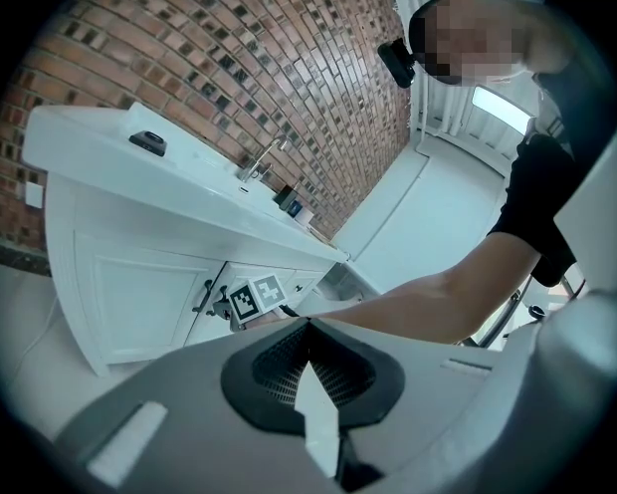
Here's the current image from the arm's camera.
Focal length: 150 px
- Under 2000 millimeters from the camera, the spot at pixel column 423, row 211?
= yep
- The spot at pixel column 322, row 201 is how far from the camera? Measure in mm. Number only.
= 1195
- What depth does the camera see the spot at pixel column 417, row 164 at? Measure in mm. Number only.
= 1445
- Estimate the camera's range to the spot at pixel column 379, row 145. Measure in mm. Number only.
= 1186
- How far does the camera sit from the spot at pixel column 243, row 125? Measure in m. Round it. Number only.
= 0.48
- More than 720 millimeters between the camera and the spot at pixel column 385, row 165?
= yep
